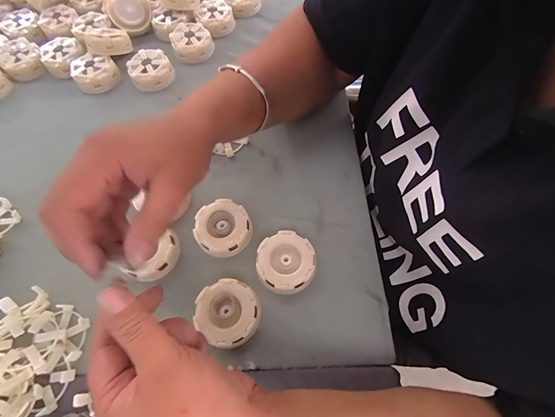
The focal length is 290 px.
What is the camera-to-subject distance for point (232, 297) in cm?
28.1

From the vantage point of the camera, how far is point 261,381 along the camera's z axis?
26.4 cm

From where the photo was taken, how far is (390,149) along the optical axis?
11.03 inches

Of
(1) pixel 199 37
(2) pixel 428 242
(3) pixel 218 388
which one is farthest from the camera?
(1) pixel 199 37

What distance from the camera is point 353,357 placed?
0.28 m

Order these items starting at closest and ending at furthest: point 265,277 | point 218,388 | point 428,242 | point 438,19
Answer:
1. point 218,388
2. point 438,19
3. point 428,242
4. point 265,277

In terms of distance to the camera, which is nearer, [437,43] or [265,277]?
[437,43]

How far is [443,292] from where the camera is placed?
0.28 meters

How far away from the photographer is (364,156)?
360 millimetres

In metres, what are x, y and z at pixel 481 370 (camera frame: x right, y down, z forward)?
(0.164, 0.130, 0.230)

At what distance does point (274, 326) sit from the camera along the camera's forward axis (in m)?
0.29

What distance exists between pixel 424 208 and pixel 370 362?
15.3 centimetres

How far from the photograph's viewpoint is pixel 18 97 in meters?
0.43

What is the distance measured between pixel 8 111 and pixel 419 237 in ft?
1.84

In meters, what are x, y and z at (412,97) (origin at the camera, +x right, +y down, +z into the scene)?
(0.117, -0.096, 0.246)

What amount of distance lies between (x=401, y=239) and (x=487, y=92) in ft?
0.50

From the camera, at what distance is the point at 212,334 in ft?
0.87

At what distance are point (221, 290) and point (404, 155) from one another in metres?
0.22

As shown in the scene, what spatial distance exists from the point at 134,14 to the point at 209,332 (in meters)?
0.48

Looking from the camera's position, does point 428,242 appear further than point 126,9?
No

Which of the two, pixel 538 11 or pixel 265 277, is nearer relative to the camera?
pixel 538 11

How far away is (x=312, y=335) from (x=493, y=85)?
0.844 feet

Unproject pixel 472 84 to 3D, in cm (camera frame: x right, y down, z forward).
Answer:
(14.4, -9.1, 21.1)
